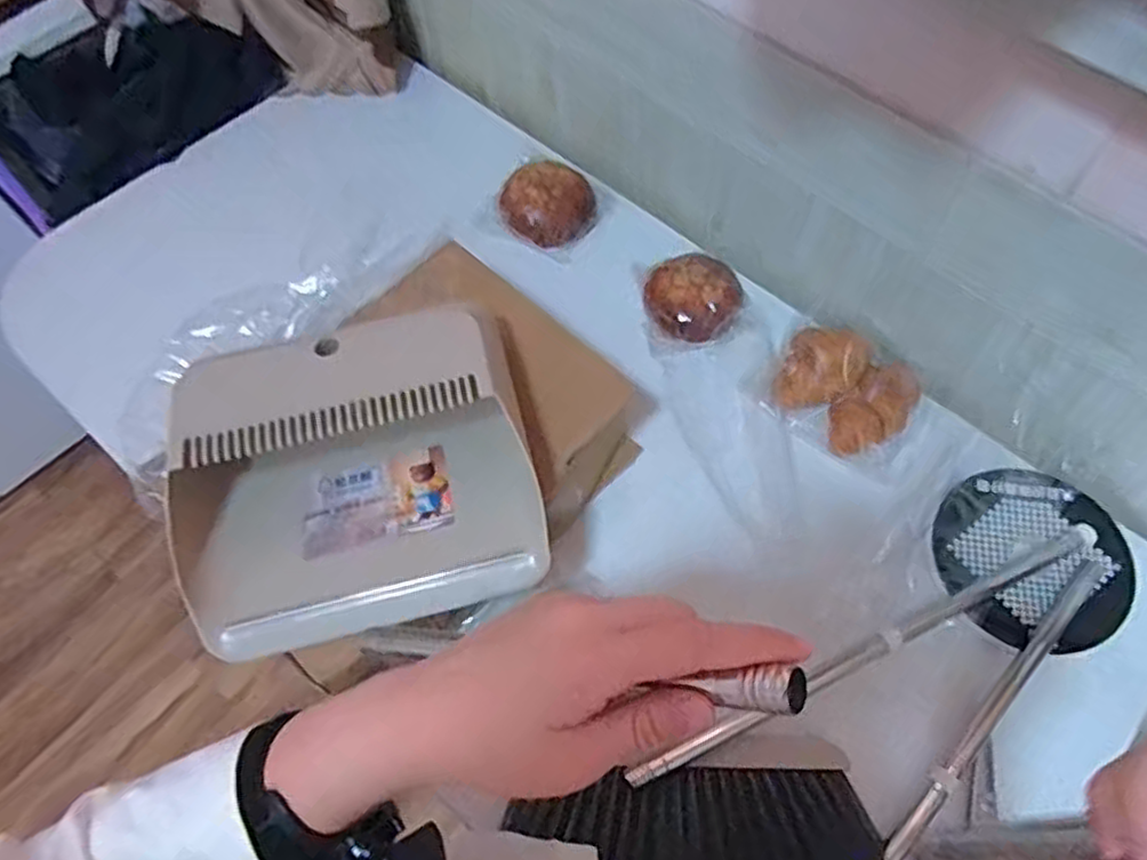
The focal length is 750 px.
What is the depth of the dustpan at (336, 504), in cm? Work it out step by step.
Opposite edges: (166, 528), (528, 442)
Real size ≈ 28.7 cm
Apparent size = √((528 − 166)² + (528 − 442)²) = 372 px
Depth = focal length × real size ÷ apparent size = 750 × 28.7 ÷ 372 = 57.9 cm
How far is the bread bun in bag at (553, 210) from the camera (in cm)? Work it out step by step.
Opposite edges: (497, 204), (597, 204)
Real size ≈ 11.4 cm
Apparent size = 597 − 497 = 100 px
Depth = focal length × real size ÷ apparent size = 750 × 11.4 ÷ 100 = 85.5 cm
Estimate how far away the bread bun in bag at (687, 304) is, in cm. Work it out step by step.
Opposite edges: (641, 299), (744, 299)
Real size ≈ 10.9 cm
Apparent size = 744 − 641 = 103 px
Depth = focal length × real size ÷ apparent size = 750 × 10.9 ÷ 103 = 79.4 cm
